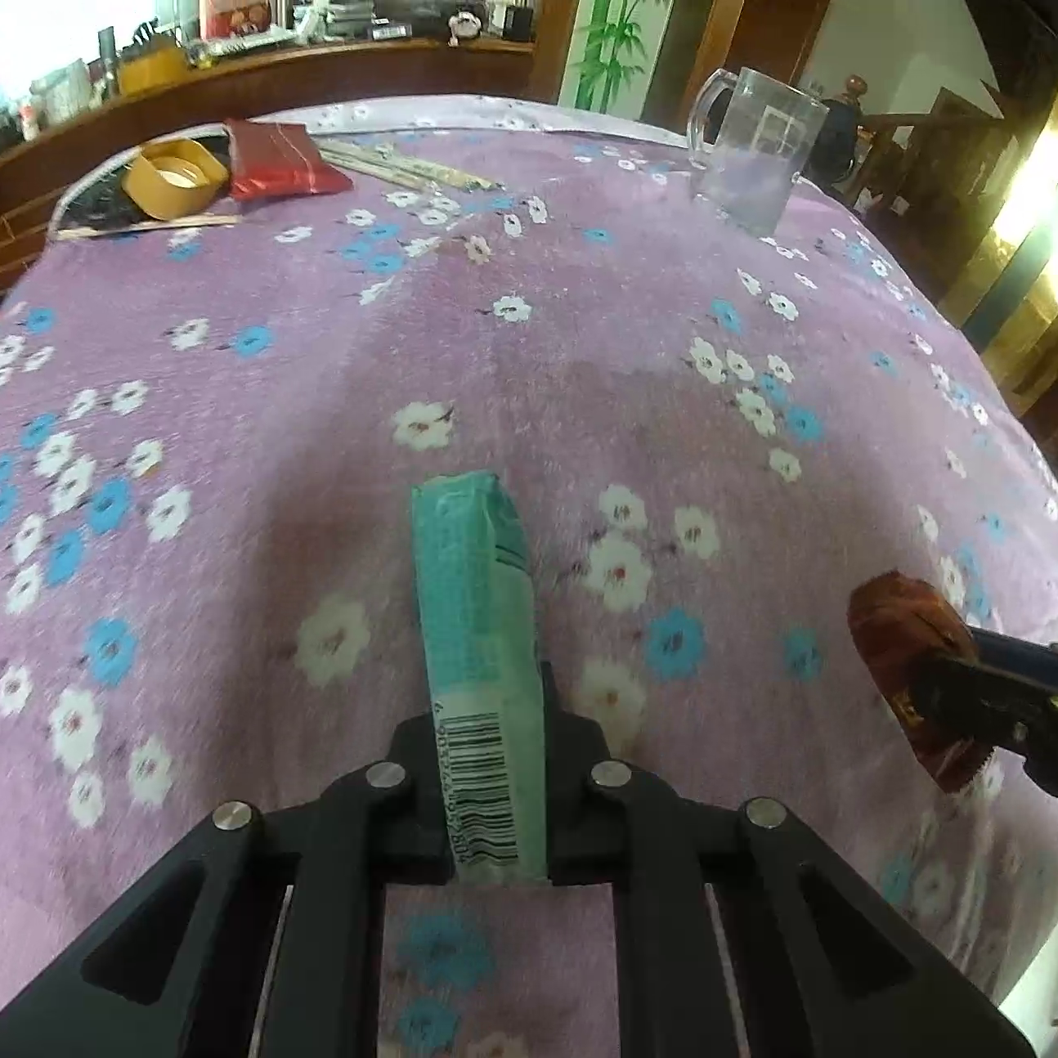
A horizontal scan of the image sees the teal packet at pixel (468, 536) before the torn red foil snack wrapper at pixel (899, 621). At which edge, right or left, does the scan finish?
[a] right
[b] left
a

Looking at a transparency of this image from its reverse side, is the torn red foil snack wrapper to the left or right?
[a] left
[b] right
a

